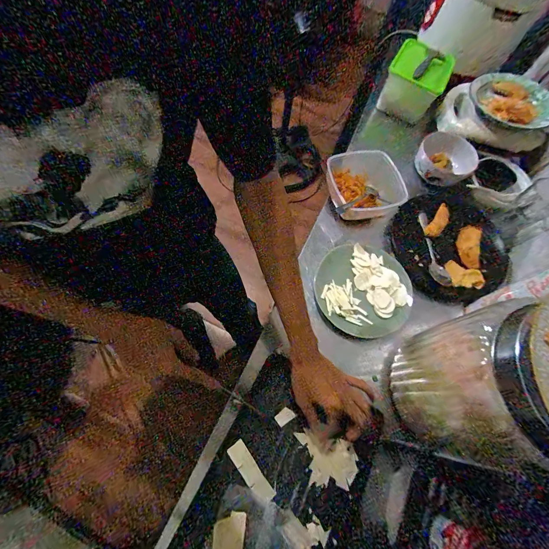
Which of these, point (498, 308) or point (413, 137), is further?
point (413, 137)

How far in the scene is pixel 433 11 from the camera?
2.628 ft

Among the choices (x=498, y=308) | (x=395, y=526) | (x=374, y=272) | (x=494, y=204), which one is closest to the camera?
(x=498, y=308)

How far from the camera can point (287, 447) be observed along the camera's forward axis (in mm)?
473

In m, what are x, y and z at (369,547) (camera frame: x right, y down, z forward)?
(0.139, 0.399, 0.419)

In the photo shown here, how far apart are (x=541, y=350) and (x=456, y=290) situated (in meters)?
0.375

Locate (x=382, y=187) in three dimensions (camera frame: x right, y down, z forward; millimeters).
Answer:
(262, -211, 696)

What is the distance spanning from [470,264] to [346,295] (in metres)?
0.311

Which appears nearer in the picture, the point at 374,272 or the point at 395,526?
the point at 395,526

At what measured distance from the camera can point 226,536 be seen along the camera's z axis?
16.15 inches

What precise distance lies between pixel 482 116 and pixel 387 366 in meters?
0.686

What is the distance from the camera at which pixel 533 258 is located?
67.6 centimetres

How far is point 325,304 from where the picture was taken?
58.9 cm

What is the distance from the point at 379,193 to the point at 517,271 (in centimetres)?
40.4

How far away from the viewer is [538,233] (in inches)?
25.83

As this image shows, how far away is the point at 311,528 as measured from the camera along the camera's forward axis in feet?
1.412

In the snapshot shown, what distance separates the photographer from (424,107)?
0.810 meters

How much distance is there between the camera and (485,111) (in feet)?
2.418

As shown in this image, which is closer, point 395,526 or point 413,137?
point 395,526

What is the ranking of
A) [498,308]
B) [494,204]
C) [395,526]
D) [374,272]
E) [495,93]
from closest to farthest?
[498,308] < [395,526] < [374,272] < [494,204] < [495,93]

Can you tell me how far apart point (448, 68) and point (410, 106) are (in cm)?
11.5

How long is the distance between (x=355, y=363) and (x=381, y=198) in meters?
0.395

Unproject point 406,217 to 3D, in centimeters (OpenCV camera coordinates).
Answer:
(31.4, -13.5, 68.5)
